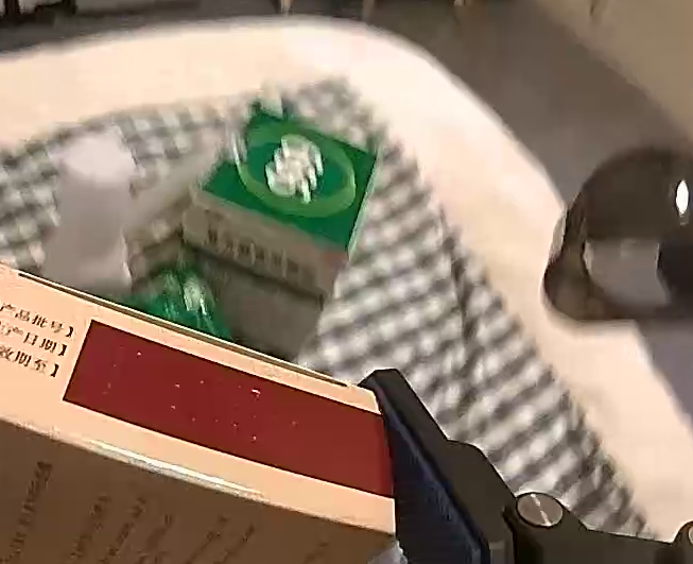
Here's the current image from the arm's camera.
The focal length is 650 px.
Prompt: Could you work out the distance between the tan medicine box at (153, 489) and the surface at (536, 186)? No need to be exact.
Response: Approx. 44 cm

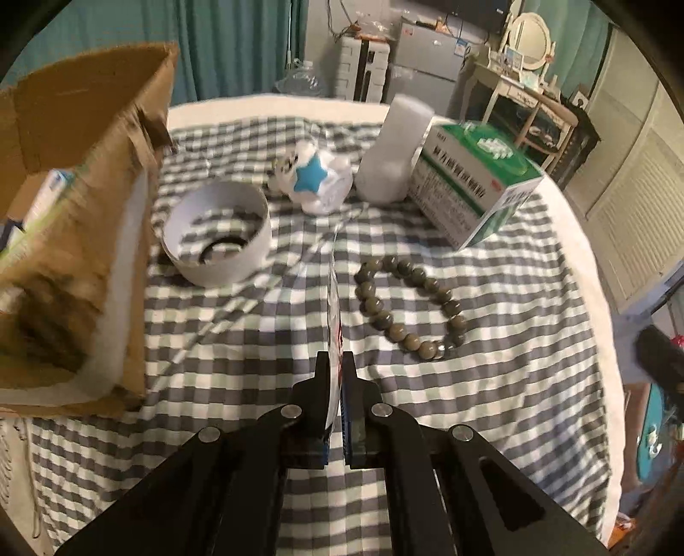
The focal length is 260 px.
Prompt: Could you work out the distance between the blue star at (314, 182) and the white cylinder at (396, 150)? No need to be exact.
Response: Approx. 7 cm

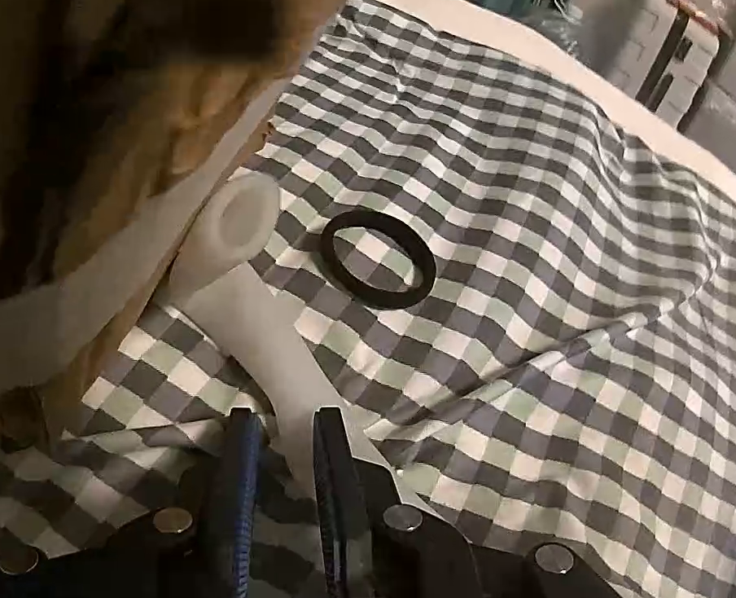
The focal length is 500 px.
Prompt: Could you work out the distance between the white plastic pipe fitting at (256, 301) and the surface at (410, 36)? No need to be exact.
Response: Approx. 19 cm

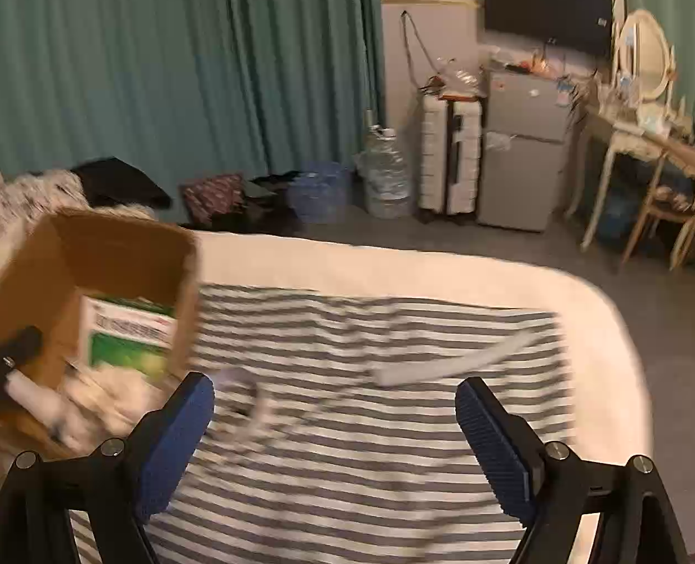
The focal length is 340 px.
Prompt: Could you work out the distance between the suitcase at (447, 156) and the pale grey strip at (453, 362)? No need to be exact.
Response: Approx. 132 cm

